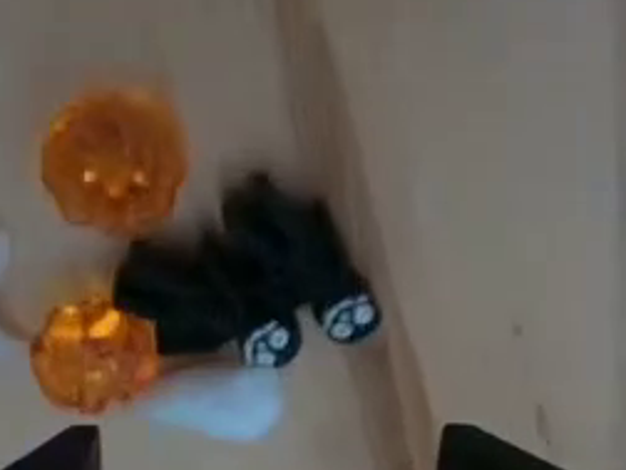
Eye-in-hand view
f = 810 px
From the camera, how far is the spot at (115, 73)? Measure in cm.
12.2 centimetres.
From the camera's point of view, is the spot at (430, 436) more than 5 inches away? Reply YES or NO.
YES.
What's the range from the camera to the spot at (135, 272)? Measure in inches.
5.2 inches.
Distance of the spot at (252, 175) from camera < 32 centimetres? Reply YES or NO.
YES.
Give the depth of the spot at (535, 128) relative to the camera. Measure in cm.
14.2 centimetres.
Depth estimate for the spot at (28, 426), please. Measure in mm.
150 millimetres.
